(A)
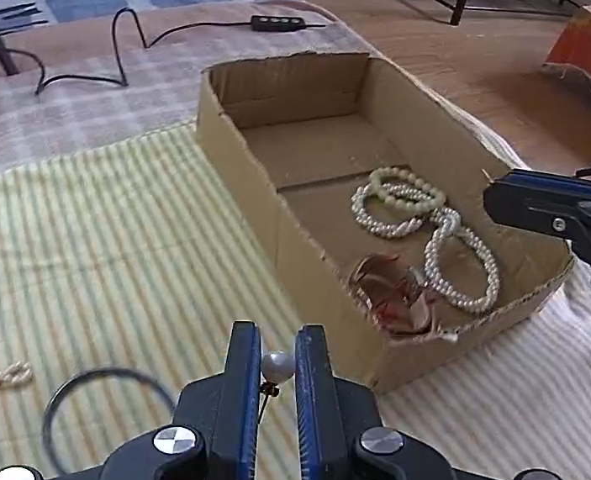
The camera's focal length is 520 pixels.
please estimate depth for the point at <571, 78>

around 1.54 m

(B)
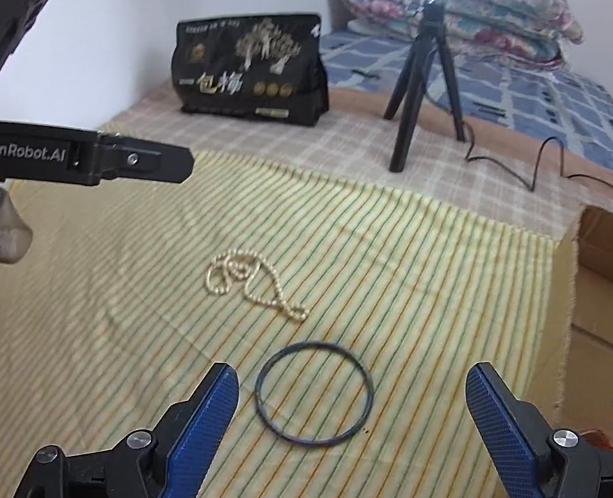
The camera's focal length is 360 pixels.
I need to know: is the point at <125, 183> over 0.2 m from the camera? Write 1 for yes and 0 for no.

1

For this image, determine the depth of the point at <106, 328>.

around 0.24 m

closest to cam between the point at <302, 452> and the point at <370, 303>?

the point at <302, 452>

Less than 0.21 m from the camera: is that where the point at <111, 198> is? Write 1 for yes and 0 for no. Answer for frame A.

0

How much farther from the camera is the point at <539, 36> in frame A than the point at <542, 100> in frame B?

1.27 m

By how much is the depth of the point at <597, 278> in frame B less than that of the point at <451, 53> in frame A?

1.29 m

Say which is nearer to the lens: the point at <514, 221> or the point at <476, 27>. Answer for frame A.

the point at <514, 221>

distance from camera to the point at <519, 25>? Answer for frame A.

around 1.96 m

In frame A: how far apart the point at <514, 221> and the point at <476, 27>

around 1.88 m

